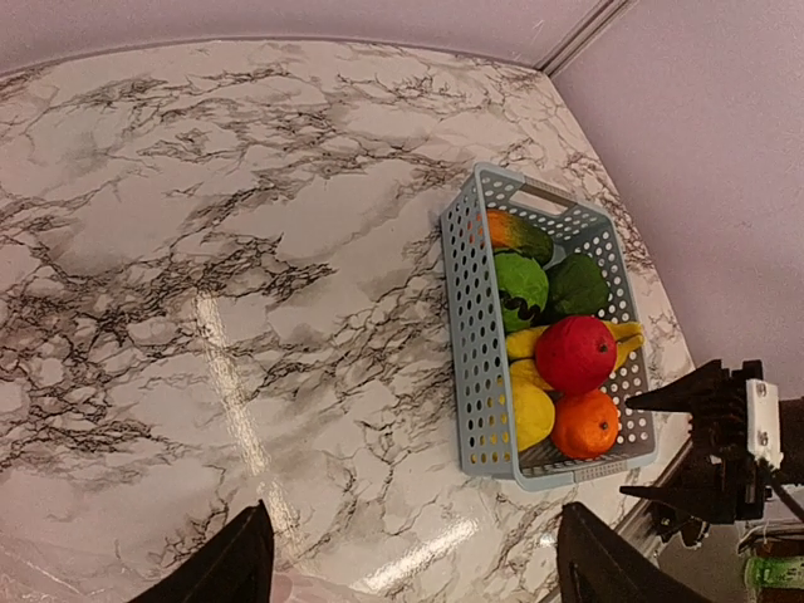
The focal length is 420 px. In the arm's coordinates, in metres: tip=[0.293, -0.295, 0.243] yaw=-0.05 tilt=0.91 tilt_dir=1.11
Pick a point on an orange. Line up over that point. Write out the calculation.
Orange: at (587, 421)
Where the gripper would land: (272, 486)
Gap right in the image ≈ 0.274 m
Gap up in the image ≈ 0.052 m
Image right, in the arm's axes = (cos(yaw), sin(yaw)) = (cos(-0.05), sin(-0.05)) = (0.999, -0.050)
Image up, in the arm's axes = (-sin(yaw), cos(yaw)) = (0.050, 0.999)
Move = gap right · image right + gap up · image up = 0.274 · (0.999, -0.050) + 0.052 · (0.050, 0.999) = (0.276, 0.038) m
New position = tip + move = (0.293, -0.295) + (0.276, 0.038) = (0.569, -0.257) m
Length of the move = √(0.276² + 0.038²) = 0.279 m
Lined up before the move (within 0.02 m)? 0.279 ≥ 0.02, so no
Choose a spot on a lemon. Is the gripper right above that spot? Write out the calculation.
Lemon: at (534, 411)
Where the gripper would land: (272, 486)
Gap right in the image ≈ 0.191 m
Gap up in the image ≈ 0.059 m
Image right, in the arm's axes = (cos(yaw), sin(yaw)) = (cos(-0.05), sin(-0.05)) = (0.999, -0.050)
Image up, in the arm's axes = (-sin(yaw), cos(yaw)) = (0.050, 0.999)
Move = gap right · image right + gap up · image up = 0.191 · (0.999, -0.050) + 0.059 · (0.050, 0.999) = (0.194, 0.049) m
New position = tip + move = (0.293, -0.295) + (0.194, 0.049) = (0.487, -0.246) m
Length of the move = √(0.194² + 0.049²) = 0.200 m
Lined up (within 0.02 m)? 0.200 ≥ 0.02, so no
